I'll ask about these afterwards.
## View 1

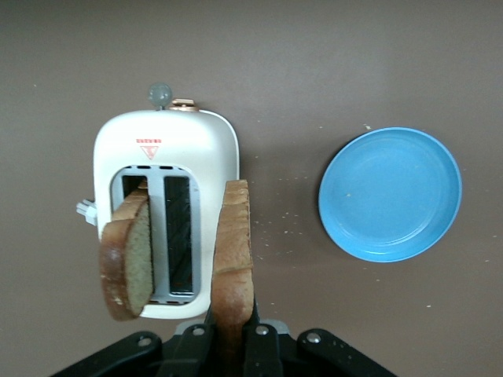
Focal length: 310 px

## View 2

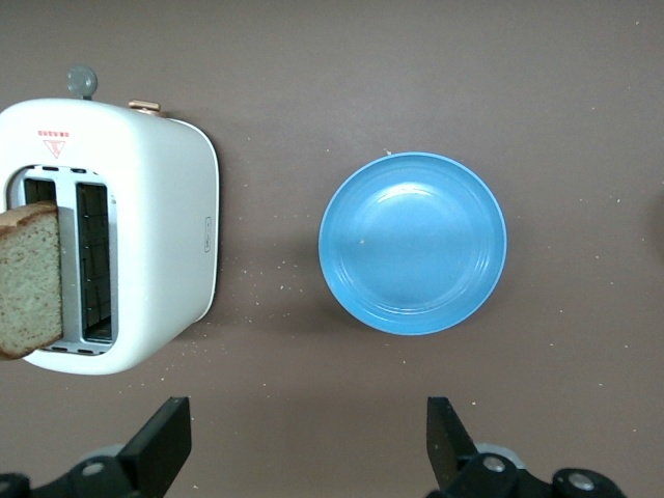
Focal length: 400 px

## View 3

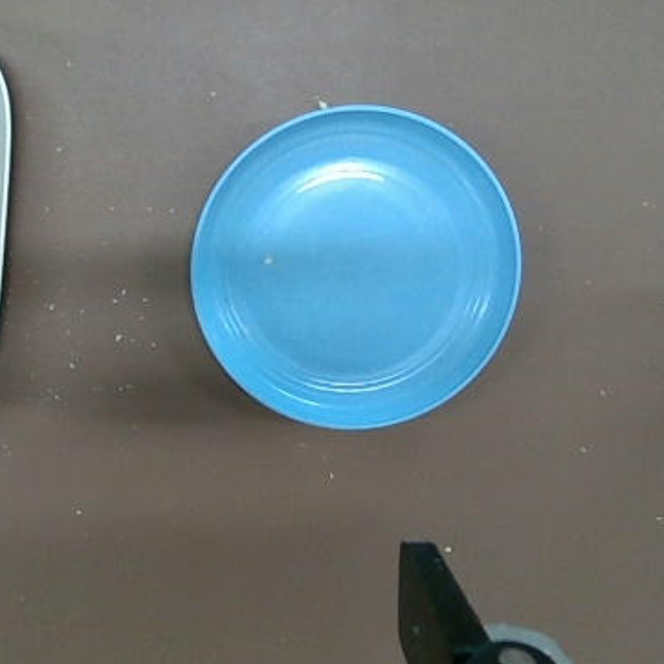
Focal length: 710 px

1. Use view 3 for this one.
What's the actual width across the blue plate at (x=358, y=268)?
7.8 inches
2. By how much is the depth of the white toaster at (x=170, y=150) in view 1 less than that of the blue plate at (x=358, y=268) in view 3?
6.4 inches
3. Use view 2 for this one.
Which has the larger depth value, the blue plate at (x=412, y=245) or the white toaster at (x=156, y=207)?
the blue plate
